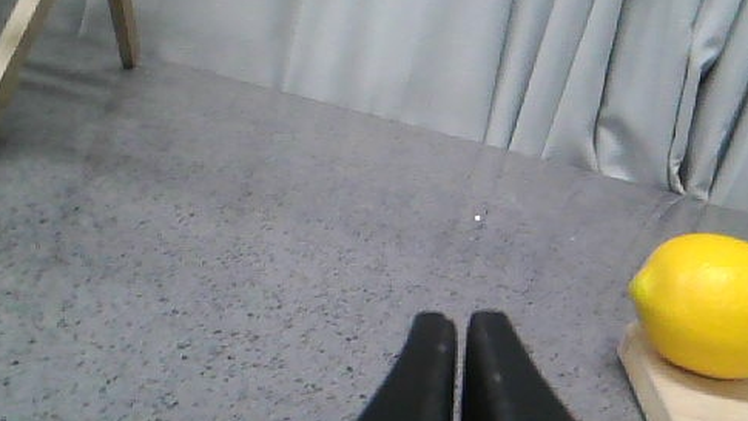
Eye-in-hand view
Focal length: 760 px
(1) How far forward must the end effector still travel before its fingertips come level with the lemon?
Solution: Around 0.190 m forward.
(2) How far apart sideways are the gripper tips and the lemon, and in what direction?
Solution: Just about 0.118 m to the right.
